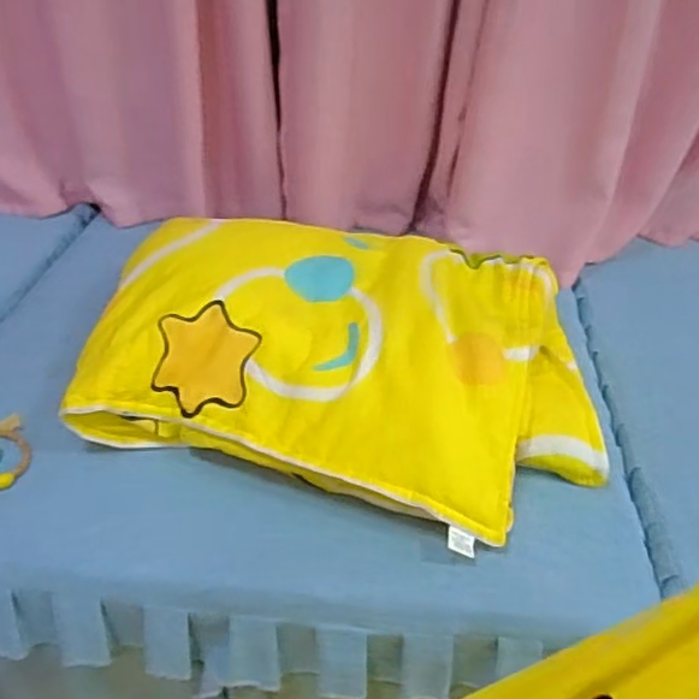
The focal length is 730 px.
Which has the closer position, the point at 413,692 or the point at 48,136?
the point at 413,692

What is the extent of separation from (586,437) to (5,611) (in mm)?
790

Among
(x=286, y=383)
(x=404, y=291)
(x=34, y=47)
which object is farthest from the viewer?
(x=34, y=47)

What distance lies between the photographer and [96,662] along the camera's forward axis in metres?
0.92

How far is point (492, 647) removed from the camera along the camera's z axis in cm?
85.4

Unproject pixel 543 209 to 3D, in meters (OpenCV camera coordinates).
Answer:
(0.387, -0.278, 1.470)

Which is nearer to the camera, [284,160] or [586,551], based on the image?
[586,551]

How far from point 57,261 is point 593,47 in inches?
44.38

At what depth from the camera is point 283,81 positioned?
1472 mm

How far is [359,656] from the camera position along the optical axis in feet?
2.85

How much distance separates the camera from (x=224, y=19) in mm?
1412

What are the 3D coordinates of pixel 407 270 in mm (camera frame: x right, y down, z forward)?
(90, -123, 1142)

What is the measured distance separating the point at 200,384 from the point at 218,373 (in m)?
0.03

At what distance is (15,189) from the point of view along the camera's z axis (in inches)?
66.38

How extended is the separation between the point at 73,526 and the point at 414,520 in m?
0.43

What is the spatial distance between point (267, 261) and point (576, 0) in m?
0.71

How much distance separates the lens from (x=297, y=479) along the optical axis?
3.208ft

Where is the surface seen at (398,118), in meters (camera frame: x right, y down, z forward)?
(0.101, -0.469, 1.507)

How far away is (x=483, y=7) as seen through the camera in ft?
4.38

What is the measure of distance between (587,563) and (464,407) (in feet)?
0.82

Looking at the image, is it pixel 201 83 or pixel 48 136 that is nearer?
pixel 201 83

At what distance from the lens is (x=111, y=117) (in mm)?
1595

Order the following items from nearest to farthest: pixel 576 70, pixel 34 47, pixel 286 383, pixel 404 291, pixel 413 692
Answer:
pixel 413 692 < pixel 286 383 < pixel 404 291 < pixel 576 70 < pixel 34 47
